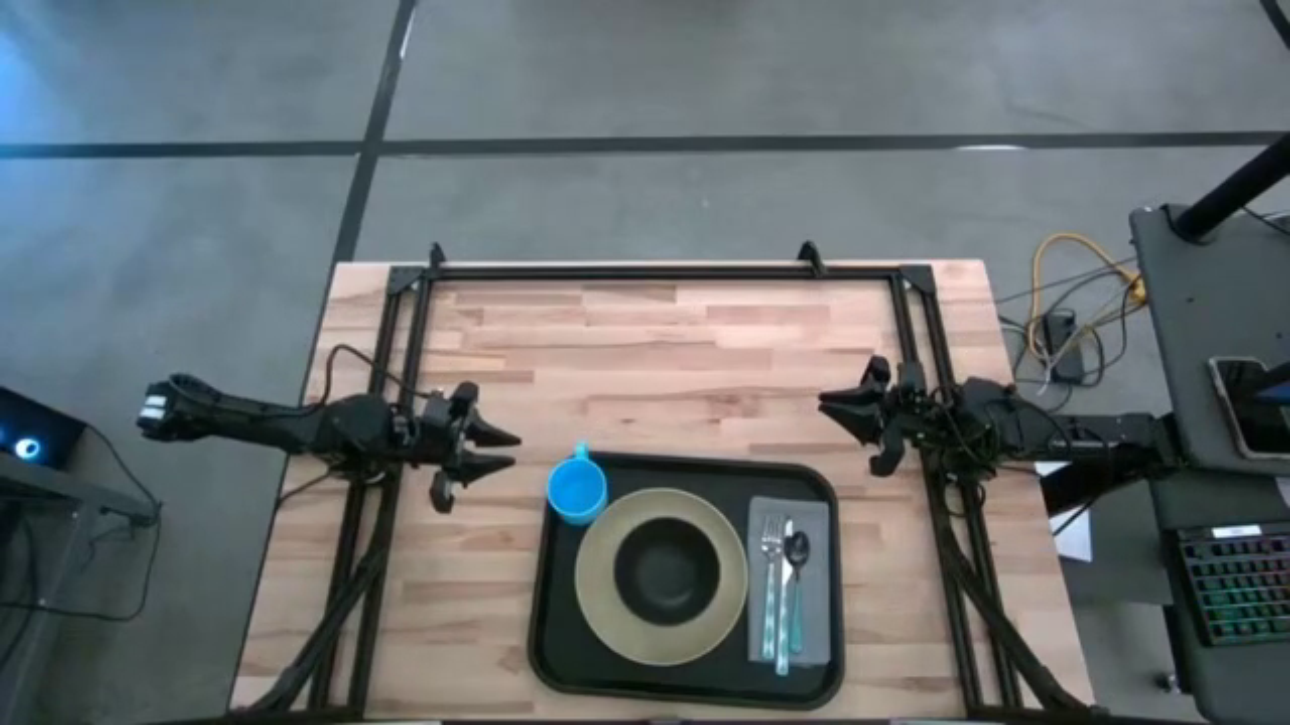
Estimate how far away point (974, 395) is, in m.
0.781
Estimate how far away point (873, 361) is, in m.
0.913
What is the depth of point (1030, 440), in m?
0.841
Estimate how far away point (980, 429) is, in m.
0.796
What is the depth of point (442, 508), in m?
0.822
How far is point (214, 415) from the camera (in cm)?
82.7
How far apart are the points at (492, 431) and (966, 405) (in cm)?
61.6
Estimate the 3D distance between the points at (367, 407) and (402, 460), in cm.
10.5
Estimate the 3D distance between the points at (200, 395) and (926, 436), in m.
0.952
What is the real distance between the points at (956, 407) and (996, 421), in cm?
5.1
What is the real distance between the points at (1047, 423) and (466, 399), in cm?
78.9
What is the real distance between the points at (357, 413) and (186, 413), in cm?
24.2
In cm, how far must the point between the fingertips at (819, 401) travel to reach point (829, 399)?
1.7
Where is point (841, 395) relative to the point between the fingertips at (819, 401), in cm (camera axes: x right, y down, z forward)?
3.1, -0.8, 0.1
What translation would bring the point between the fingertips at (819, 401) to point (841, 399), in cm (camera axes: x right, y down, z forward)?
3.2, -0.2, 0.5
